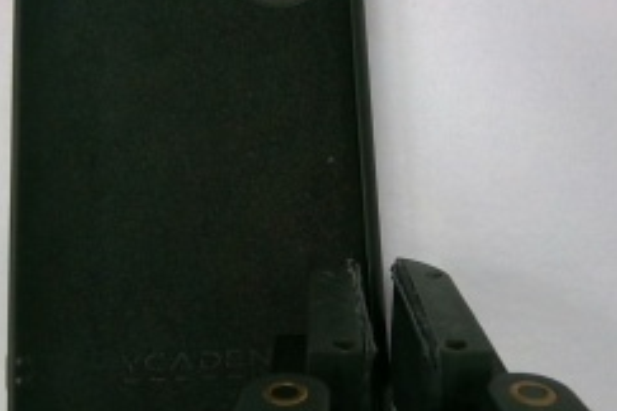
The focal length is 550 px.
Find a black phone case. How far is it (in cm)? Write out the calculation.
Position in the image: (194, 191)
Edge pixels: (13, 223), (377, 223)
Apparent size = 377 - 13 = 364 px
Physical size: about 6.4 cm
Distance from the camera = focal length * physical size / apparent size = 550 * 6.4 / 364 = 9.7 cm
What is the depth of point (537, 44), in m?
0.122
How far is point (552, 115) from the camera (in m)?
0.119
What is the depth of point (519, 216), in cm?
11.7
